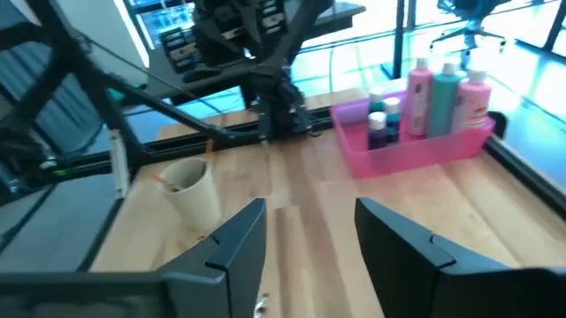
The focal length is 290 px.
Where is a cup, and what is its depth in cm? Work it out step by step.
Pixel: (195, 201)
Endpoints: (175, 208), (213, 180)
Size in the image = √((213 - 175)² + (208 - 180)²) = 47 px
Actual size ≈ 7.0 cm
Depth = focal length · actual size / size in the image = 290 · 7.0 / 47 = 43.2 cm
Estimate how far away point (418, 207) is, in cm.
45.8
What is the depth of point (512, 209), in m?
0.424
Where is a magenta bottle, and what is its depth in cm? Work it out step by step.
Pixel: (474, 91)
Endpoints: (468, 126), (478, 66)
Size in the image = √((478 - 468)² + (126 - 66)²) = 61 px
Actual size ≈ 9.8 cm
Depth = focal length · actual size / size in the image = 290 · 9.8 / 61 = 46.6 cm
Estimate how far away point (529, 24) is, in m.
2.936
